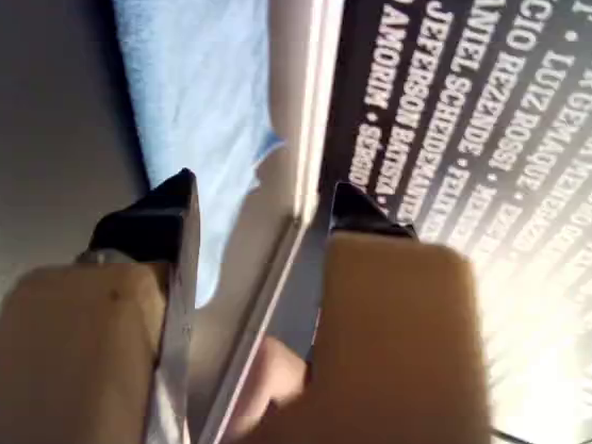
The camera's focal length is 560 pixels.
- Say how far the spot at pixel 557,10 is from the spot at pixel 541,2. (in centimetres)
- about 1.7 centimetres
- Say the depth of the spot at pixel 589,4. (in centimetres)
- about 52.3 centimetres
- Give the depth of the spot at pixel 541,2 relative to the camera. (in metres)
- about 0.537 metres
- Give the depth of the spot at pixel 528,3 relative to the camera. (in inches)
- about 21.3 inches
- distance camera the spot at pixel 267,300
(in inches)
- about 30.8 inches
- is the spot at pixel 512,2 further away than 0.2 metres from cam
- yes
